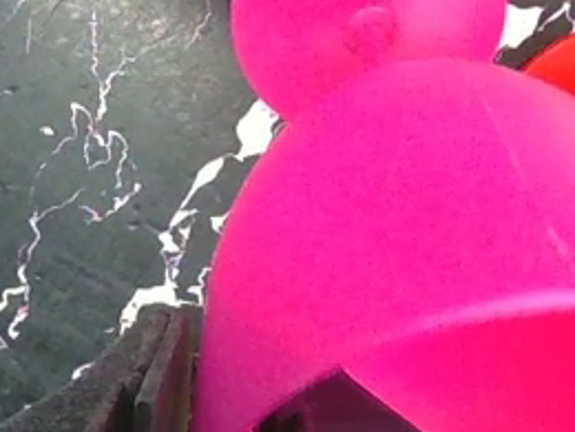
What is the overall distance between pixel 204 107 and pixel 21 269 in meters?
0.081

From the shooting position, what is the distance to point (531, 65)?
251 millimetres

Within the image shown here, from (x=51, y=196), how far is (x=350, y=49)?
0.100 m

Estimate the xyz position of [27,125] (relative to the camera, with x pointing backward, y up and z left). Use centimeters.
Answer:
(-25.1, 2.6, 7.5)

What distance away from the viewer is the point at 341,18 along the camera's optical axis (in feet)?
0.770

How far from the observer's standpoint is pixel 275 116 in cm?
25.5

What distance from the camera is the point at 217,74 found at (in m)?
0.247

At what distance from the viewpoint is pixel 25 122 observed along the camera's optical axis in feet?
0.820

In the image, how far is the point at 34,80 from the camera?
244 mm

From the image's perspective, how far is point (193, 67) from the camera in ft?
0.806

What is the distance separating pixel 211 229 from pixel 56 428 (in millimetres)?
186

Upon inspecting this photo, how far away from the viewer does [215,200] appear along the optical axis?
268 millimetres

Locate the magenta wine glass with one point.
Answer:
(483, 242)

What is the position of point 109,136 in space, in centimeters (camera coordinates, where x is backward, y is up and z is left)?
(-25.4, 2.3, 5.2)
